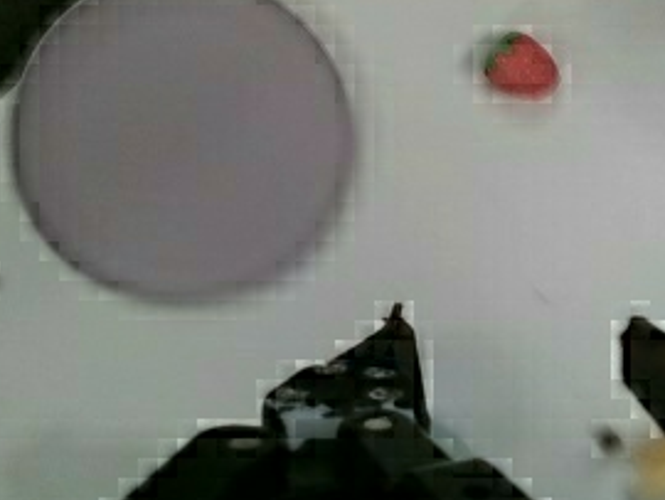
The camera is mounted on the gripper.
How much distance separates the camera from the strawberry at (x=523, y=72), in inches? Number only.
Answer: 20.5
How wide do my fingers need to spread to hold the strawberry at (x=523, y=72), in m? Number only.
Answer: 0.049
